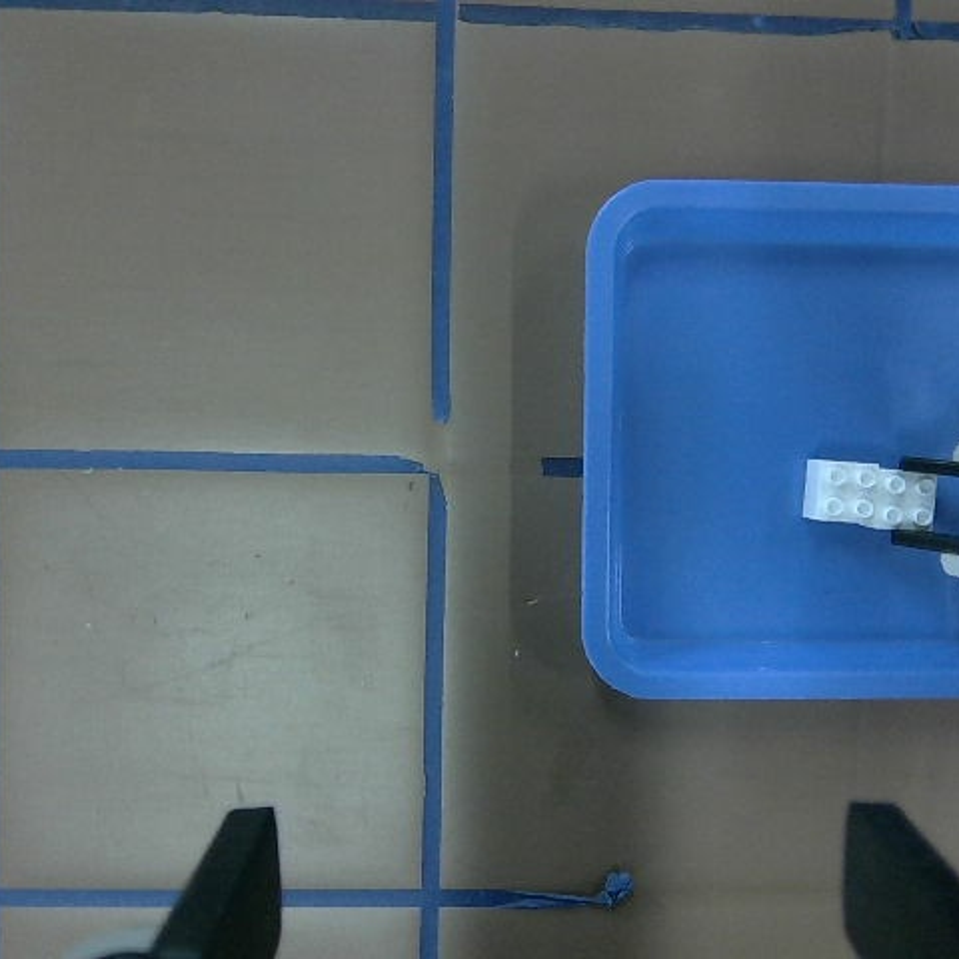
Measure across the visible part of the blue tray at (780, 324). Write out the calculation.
Actual span ≈ 25.6 cm
Opposite edges: (856, 186), (856, 696)
Span in the image = 696 − 186 = 510 px
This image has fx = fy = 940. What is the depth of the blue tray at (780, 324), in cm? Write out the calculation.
Depth = focal length × actual span ÷ span in the image = 940 × 25.6 ÷ 510 = 47.2 cm
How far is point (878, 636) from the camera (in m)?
0.51
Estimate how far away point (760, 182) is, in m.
0.47
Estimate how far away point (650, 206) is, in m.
0.46
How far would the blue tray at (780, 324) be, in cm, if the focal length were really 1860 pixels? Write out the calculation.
Depth = focal length × actual span ÷ span in the image = 1860 × 25.6 ÷ 510 = 93.4 cm
